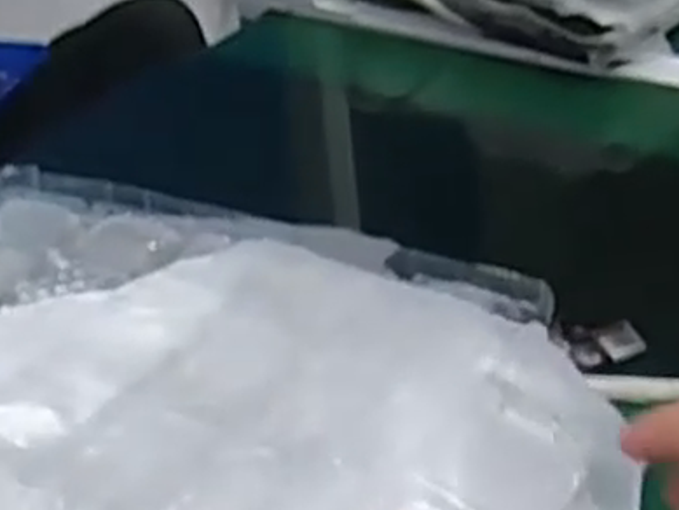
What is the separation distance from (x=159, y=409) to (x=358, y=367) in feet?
0.255

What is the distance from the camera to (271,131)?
3.540 ft

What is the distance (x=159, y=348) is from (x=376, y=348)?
91mm

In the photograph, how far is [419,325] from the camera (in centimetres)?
49.3

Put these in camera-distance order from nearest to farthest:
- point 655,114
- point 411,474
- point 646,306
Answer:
point 411,474 → point 655,114 → point 646,306

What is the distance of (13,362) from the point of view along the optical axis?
51.0cm

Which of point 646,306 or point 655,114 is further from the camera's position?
point 646,306

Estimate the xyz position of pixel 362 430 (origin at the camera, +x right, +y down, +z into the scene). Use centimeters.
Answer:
(0.9, 6.4, 45.6)

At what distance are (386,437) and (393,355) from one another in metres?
0.045

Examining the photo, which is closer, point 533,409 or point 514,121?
point 533,409

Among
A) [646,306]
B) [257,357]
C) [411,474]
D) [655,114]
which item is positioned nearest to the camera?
[411,474]

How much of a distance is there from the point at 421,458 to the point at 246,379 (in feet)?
0.297

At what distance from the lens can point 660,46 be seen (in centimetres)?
88.2

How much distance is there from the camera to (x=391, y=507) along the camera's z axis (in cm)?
41.7

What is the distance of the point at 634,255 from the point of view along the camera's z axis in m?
1.729

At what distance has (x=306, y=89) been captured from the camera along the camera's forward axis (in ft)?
3.478

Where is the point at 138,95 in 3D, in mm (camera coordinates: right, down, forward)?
(-170, -137, 1061)

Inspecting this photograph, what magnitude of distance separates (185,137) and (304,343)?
60.5cm

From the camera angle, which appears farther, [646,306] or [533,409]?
[646,306]

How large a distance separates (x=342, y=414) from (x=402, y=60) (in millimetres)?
585

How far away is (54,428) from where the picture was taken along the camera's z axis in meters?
0.478

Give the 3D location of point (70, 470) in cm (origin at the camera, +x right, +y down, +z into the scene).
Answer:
(-9.6, 7.7, 45.8)

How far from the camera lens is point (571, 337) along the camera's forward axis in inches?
24.75
